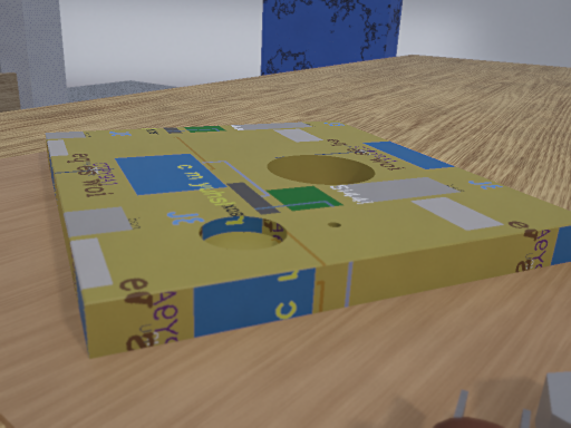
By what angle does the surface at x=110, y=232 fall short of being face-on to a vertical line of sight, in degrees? 0
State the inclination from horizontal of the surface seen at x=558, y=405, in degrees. 0
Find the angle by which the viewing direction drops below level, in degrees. 20
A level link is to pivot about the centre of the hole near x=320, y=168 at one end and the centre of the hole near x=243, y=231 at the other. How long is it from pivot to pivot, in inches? 3.6
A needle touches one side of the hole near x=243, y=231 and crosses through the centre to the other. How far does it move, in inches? 1.2
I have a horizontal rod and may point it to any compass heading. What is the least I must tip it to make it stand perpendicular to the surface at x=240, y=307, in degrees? 0
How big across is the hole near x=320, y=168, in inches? 2.1
